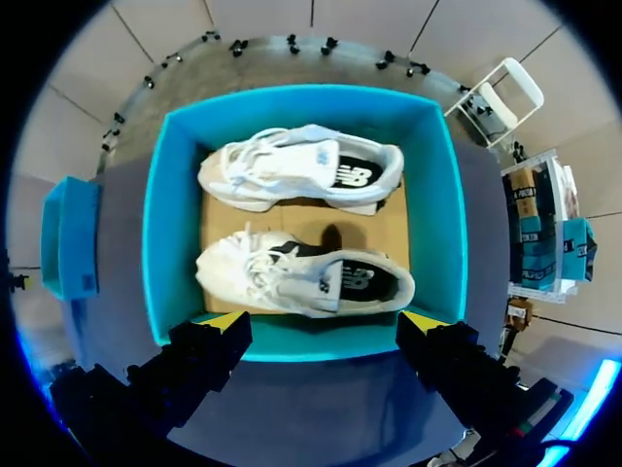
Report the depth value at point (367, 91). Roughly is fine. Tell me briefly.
The depth is 20 cm.

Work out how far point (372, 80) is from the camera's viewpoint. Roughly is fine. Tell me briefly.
Estimated at 120 cm.

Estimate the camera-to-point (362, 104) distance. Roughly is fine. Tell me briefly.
Point (362, 104) sits about 22 cm away.

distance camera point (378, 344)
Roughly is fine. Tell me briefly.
Looks like 19 cm.

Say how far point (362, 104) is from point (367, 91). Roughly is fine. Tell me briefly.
approx 3 cm

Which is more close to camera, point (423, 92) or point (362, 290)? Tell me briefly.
Point (362, 290) sits closer.

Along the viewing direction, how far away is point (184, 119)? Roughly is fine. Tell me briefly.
Approximately 20 cm.

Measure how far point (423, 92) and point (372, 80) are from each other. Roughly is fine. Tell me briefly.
Somewhere around 45 cm.

